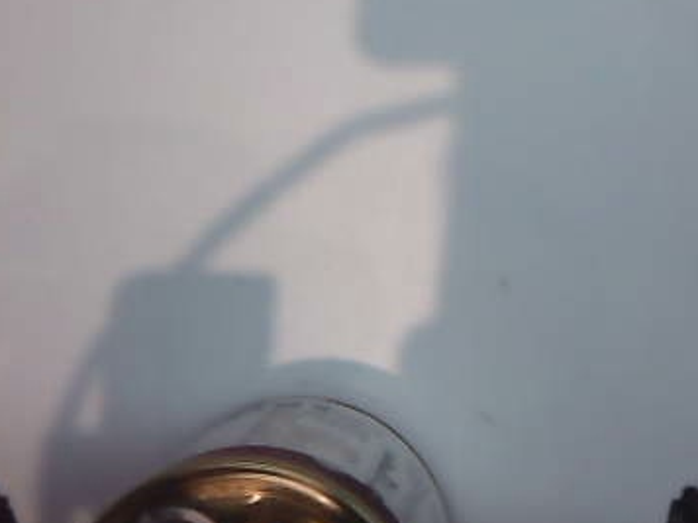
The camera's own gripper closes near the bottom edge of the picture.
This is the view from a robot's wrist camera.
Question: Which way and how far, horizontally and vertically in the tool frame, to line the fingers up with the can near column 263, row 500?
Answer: 0.6 in to the left, 0.9 in down

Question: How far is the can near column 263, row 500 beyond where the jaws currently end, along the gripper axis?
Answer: 0.8 in

